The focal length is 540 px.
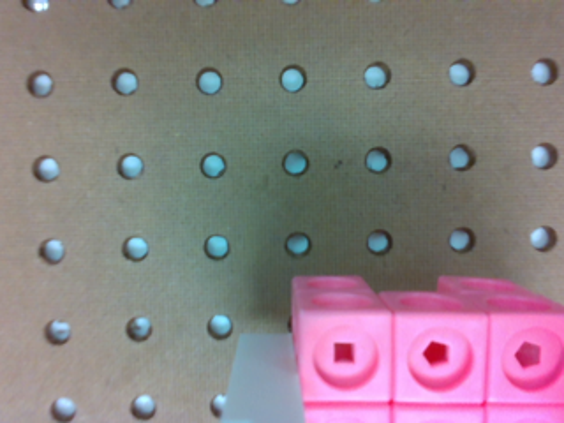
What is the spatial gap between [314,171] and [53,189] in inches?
3.14

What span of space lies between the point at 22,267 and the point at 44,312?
0.62 inches

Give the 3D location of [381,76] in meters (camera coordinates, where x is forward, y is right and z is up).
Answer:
(0.166, 0.030, 0.041)

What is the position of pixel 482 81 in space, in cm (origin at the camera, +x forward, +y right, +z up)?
(16.4, 6.0, 3.9)

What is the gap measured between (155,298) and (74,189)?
0.042 meters

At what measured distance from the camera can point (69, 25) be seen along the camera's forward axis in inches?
6.36

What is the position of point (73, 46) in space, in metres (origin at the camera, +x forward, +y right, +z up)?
(0.162, -0.062, 0.049)

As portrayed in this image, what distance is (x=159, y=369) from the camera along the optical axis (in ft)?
0.562

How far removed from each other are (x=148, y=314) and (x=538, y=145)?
0.429ft

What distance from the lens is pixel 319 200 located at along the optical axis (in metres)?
0.167

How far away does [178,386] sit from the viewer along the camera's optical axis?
0.564ft

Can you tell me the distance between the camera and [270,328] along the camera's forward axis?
17.0 centimetres

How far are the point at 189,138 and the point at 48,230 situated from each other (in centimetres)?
5.2

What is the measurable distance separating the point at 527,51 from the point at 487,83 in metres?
0.015

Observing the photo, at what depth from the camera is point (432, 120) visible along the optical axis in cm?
16.5

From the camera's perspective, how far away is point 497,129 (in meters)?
0.165

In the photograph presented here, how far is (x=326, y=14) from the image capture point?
0.162 metres

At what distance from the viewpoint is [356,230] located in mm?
168
